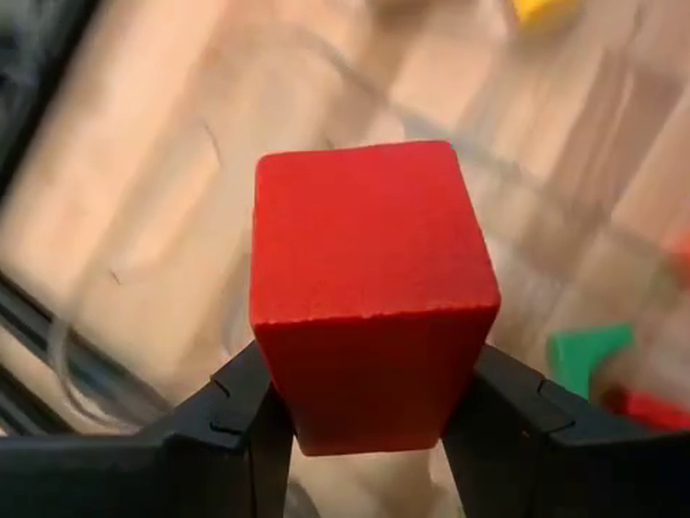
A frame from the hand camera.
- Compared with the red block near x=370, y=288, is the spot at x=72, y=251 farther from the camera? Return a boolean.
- true
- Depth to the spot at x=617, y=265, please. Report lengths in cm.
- approx. 23.2cm
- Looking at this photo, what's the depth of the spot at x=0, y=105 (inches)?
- approx. 12.8in
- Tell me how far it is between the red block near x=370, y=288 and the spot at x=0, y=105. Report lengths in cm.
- approx. 38.7cm
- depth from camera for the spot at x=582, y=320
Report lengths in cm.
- approx. 23.3cm
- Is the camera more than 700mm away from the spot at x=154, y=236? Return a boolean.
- false
